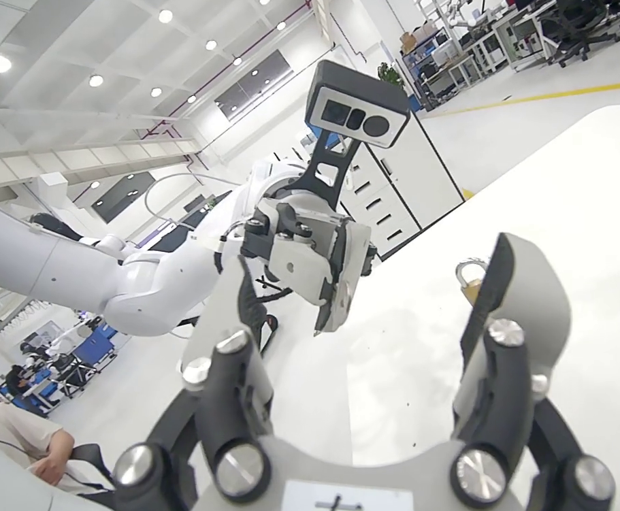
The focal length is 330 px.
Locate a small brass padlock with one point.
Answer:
(471, 279)

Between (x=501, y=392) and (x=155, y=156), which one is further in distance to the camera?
(x=155, y=156)

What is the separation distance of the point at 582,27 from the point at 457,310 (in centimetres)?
442.9

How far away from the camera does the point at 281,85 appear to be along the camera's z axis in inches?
214.54

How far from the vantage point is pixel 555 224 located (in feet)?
1.19

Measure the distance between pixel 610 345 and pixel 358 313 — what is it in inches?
14.33

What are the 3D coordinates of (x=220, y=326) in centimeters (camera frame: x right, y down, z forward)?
(-2.4, 2.0, 9.3)

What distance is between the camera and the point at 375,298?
0.55 m

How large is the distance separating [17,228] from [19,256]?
3.4 cm

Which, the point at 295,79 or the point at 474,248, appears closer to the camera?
the point at 474,248

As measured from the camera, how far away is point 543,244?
0.35 m

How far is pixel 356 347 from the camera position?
1.564ft

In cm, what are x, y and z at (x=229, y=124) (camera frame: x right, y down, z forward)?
(-132.3, -223.1, 569.2)

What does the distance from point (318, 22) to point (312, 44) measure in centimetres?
39.0

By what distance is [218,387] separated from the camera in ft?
0.26

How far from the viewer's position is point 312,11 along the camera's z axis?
5458 millimetres

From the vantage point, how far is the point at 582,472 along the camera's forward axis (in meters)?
0.06

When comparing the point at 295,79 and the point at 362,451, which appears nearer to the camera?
the point at 362,451
